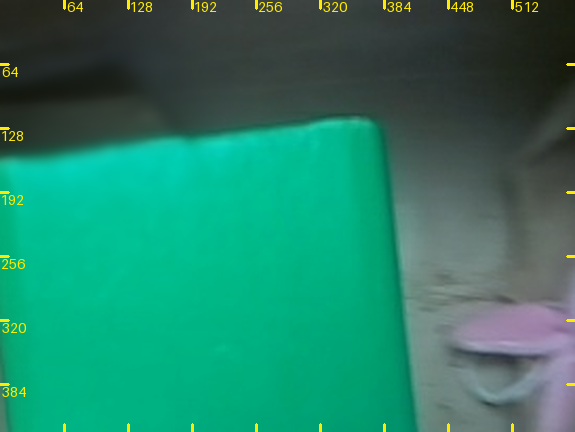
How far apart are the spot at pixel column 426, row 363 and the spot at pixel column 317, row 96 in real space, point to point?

about 8.6cm

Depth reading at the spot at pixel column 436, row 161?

about 20.9cm

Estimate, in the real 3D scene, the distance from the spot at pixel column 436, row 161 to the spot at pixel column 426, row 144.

about 0.6cm

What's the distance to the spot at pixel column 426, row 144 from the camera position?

about 21.0cm

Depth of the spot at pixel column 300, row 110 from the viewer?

about 21.9cm

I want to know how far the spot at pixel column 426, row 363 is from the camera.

about 19.6cm

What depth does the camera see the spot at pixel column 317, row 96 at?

about 21.8cm

